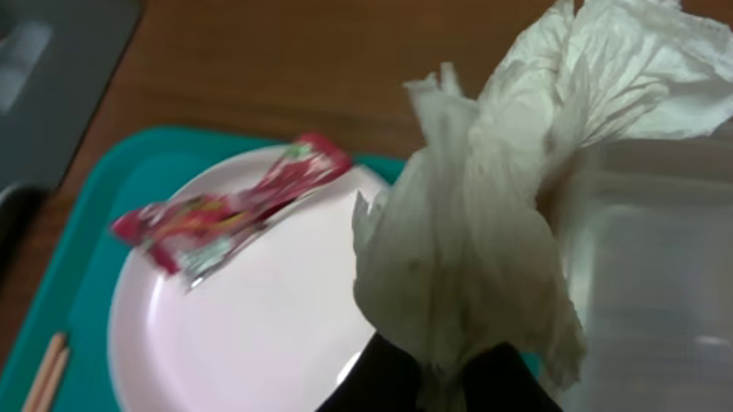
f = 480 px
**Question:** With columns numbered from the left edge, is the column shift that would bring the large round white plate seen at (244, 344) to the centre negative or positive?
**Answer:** Positive

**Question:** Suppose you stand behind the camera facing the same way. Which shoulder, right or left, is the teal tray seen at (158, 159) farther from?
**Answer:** Right

